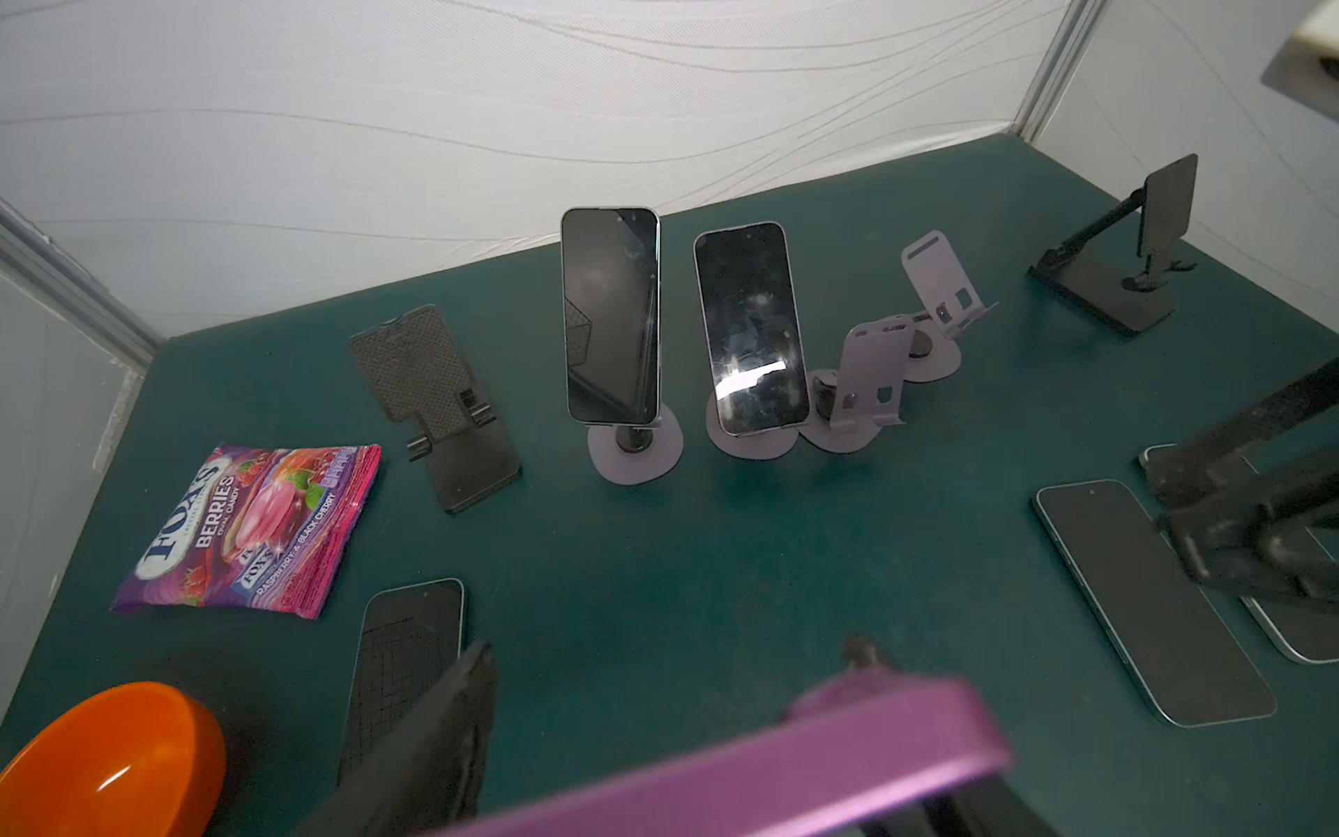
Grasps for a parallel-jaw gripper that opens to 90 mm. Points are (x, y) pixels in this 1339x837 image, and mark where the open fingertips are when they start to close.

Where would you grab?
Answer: [[896, 309], [974, 275]]

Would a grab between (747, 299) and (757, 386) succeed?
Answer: No

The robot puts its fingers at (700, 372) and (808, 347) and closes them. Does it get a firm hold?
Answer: Yes

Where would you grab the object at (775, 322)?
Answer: [[697, 349], [805, 330]]

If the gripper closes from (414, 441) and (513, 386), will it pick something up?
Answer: No

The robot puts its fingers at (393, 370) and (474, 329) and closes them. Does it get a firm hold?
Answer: No

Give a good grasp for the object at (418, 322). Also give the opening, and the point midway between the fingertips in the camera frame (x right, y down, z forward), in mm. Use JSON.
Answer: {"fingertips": [[355, 384], [467, 340]], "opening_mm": 85, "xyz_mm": [-189, -29, 360]}

